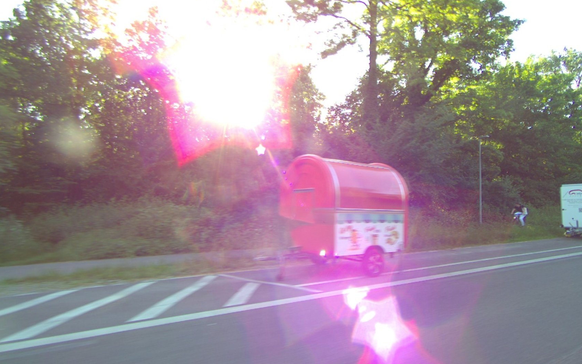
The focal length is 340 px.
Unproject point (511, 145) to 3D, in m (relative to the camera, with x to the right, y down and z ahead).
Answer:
(18.73, -2.97, 28.56)

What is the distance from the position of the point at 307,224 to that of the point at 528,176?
29.6 meters

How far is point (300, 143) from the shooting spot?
16.8 meters

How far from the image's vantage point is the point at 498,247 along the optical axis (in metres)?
11.0

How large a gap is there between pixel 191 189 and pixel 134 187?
3.36m

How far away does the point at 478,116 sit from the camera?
19.6 metres

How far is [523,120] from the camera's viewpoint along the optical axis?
31.4m

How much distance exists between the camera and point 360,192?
676 centimetres

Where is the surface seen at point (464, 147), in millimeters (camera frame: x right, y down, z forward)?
(11073, -2084, 21409)

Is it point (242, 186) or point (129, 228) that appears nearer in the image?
point (129, 228)

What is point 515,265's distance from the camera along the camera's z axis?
7.64m

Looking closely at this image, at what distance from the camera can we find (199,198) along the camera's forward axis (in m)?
25.1

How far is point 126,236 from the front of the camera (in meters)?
10.6

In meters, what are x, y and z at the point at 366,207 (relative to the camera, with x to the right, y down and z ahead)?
(1.55, 0.50, 6.84)

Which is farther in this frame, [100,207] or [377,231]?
[100,207]

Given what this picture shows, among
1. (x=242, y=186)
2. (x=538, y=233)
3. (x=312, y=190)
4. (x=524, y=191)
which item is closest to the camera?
(x=312, y=190)

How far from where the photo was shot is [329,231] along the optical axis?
6.30 m

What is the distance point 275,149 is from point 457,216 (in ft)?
39.7

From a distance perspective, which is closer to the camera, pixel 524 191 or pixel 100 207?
pixel 100 207

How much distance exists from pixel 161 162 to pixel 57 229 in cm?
836

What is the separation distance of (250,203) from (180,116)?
73.1 ft

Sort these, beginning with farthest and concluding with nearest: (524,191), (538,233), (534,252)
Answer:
(524,191) → (538,233) → (534,252)

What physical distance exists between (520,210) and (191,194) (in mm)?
20264
